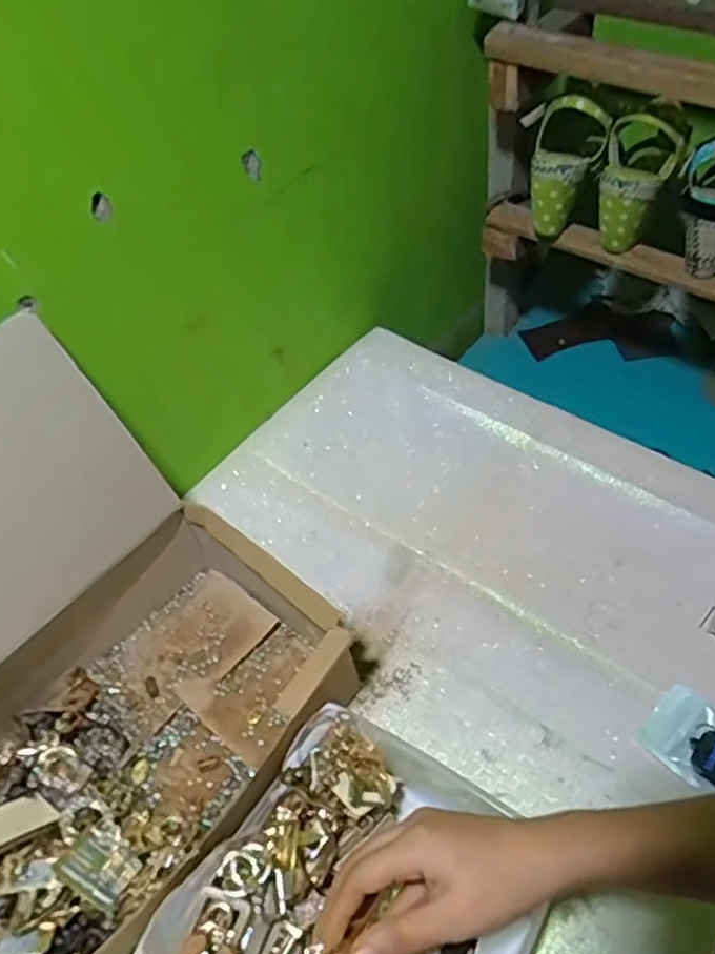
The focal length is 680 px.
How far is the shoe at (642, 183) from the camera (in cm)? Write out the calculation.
Edge pixels: (665, 120), (602, 247)
Real size across the line of sight: about 15.6 cm
Apparent size = sqrt((665 - 602)^2 + (247 - 120)^2) = 142 px
Distance = focal length * real size / apparent size = 680 * 15.6 / 142 = 74.7 cm
